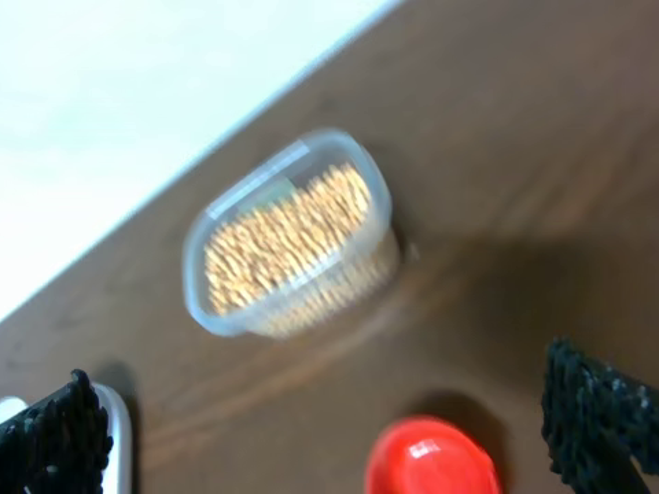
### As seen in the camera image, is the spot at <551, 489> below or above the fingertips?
Below

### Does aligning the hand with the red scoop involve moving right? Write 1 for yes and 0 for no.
1

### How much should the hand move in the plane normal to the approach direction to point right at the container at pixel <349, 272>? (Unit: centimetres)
Right 2.6 cm; down 6.3 cm

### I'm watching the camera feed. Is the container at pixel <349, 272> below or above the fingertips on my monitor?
Above

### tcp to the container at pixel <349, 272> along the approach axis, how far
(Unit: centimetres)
18.0 cm

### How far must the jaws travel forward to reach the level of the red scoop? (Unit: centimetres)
9.2 cm

